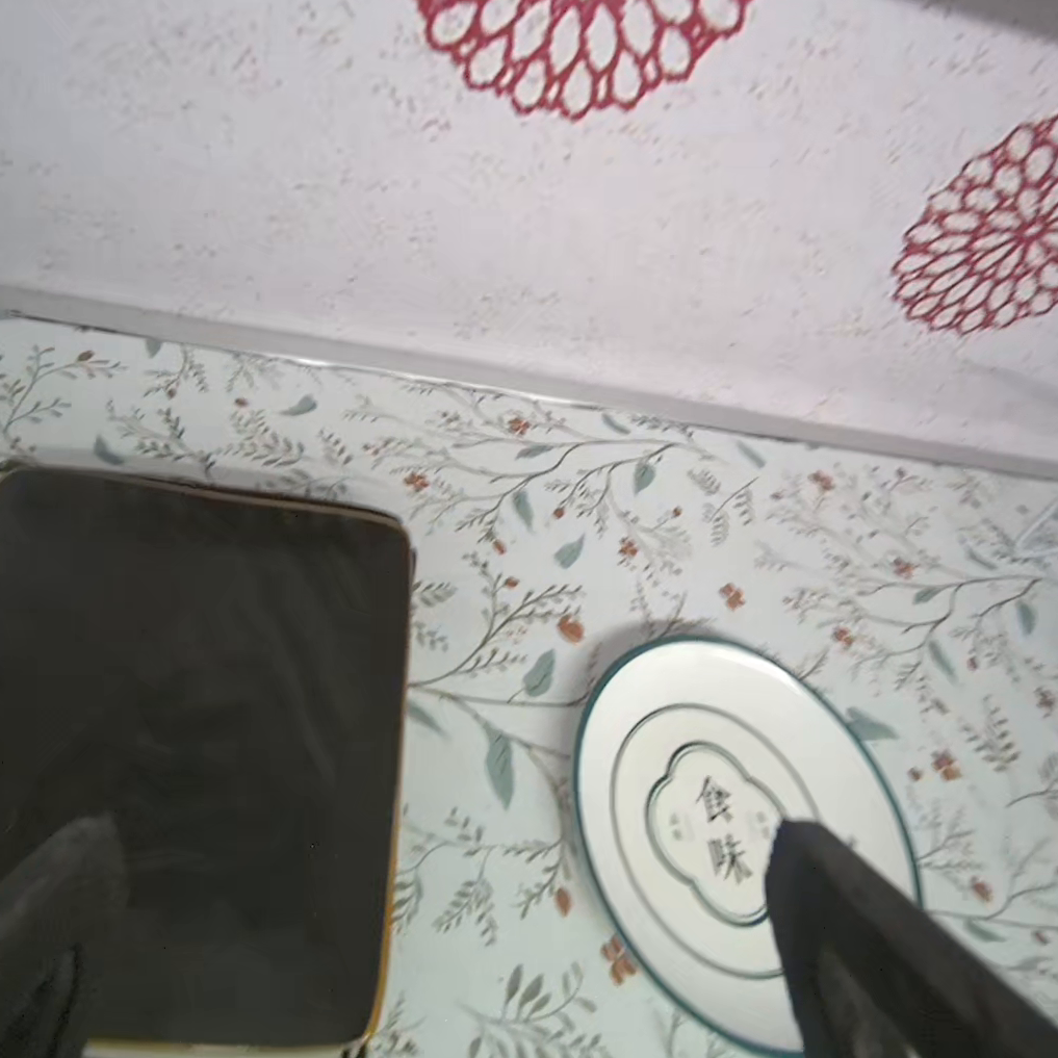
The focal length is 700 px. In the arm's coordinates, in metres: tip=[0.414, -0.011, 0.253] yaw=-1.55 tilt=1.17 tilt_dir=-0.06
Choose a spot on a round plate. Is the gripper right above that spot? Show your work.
Round plate: pixel (715, 750)
Going straight down, the gripper lands at: (330, 1004)
Error right in the image: about 0.201 m
Error up in the image: about 0.109 m
Image right, in the arm's axes = (cos(yaw), sin(yaw)) = (cos(-1.55), sin(-1.55)) = (0.021, -1.000)
Image up, in the arm's axes = (-sin(yaw), cos(yaw)) = (1.000, 0.021)
Move = error right * image right + error up * image up = 0.201 * (0.021, -1.000) + 0.109 * (1.000, 0.021) = (0.113, -0.199) m
Target = tip + move = (0.414, -0.011) + (0.113, -0.199) = (0.527, -0.210) m
Distance to move = sqrt(0.113^2 + (-0.199)^2) = 0.229 m
Lined up (within 0.02 m)? 0.229 >= 0.02, so no
